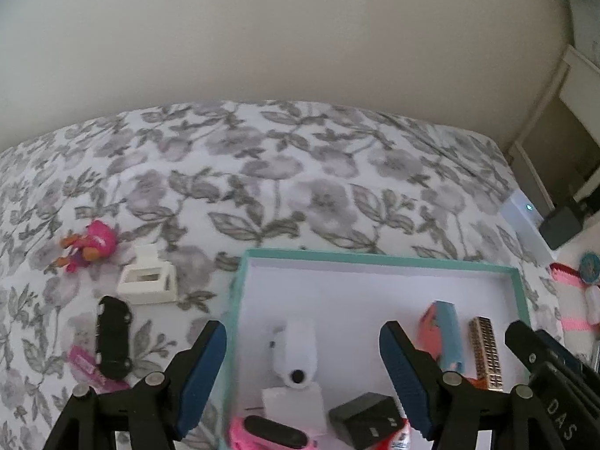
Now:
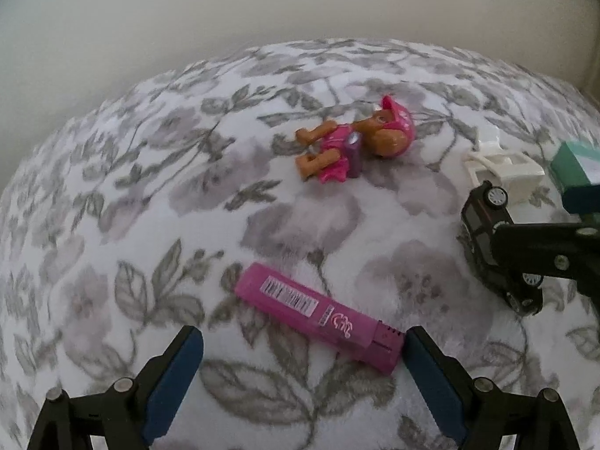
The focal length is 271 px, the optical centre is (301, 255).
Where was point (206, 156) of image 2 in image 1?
[49, 233]
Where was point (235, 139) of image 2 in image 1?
[61, 224]
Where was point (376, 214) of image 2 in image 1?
[82, 293]
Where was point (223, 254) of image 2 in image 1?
[37, 296]
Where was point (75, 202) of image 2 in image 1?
[3, 237]
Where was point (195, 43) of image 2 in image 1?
[94, 101]
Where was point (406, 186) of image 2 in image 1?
[102, 278]
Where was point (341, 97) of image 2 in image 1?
[116, 195]
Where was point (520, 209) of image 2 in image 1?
[162, 309]
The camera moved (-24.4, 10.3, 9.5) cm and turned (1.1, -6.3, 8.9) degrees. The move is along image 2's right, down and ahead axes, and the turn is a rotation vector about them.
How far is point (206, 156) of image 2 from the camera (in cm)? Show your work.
Same point in image 1: (49, 233)
Lens distortion: too large to triangulate
Depth by eye ≈ 19.0 cm
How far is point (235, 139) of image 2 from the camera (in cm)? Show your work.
Same point in image 1: (61, 224)
Lens distortion: too large to triangulate
Depth by eye ≈ 19.5 cm
